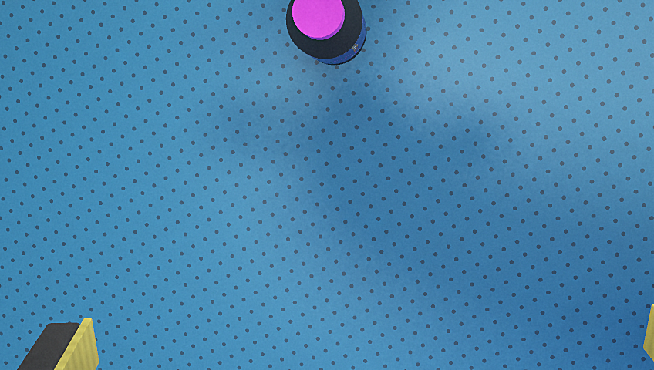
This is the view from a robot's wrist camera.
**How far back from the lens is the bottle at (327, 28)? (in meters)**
0.377m

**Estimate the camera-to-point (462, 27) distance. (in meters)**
0.473m

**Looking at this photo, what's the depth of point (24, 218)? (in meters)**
0.527m

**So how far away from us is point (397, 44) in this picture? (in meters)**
0.479m

